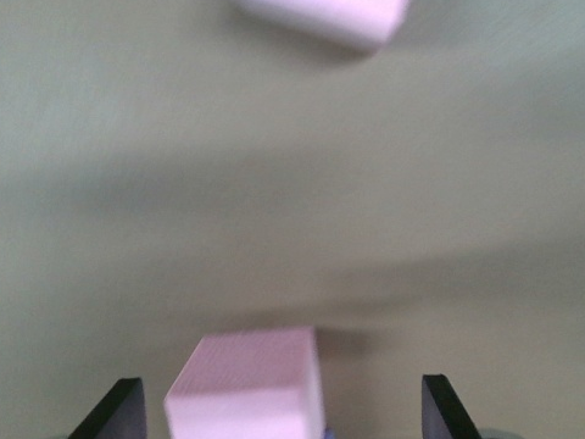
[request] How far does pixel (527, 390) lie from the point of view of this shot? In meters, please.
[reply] 0.251
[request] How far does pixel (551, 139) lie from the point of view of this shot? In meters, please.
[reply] 0.218
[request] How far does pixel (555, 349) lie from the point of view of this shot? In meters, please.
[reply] 0.243
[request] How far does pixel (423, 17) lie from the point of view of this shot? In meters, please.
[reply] 0.212
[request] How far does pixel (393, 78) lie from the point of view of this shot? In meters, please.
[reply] 0.220
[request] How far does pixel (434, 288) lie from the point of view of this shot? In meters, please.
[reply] 0.243
